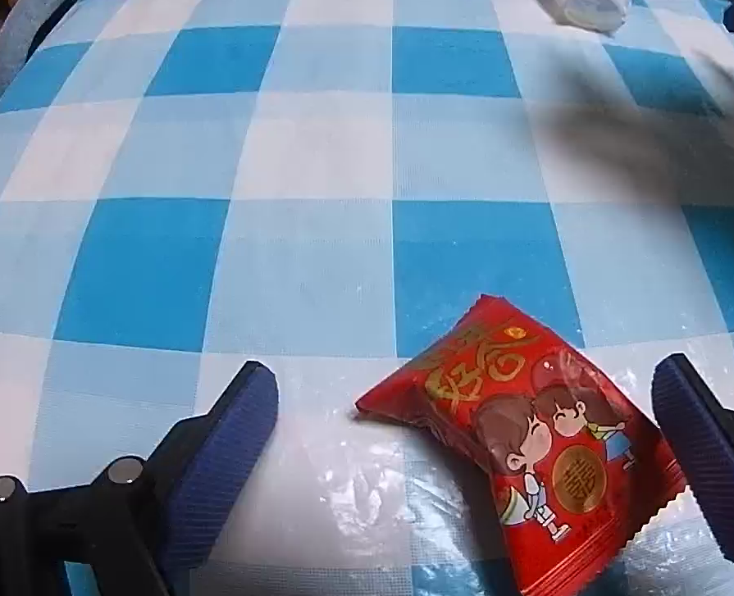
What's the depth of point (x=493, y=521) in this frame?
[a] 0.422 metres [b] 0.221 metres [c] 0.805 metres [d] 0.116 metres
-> d
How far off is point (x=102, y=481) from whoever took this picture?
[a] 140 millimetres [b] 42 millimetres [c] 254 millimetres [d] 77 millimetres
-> d
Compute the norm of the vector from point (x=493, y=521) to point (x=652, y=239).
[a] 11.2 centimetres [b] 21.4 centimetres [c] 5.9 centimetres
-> a
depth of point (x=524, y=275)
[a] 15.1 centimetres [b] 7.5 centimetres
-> a
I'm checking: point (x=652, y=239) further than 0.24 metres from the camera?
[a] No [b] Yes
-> a
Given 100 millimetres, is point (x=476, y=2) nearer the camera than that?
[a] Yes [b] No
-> b
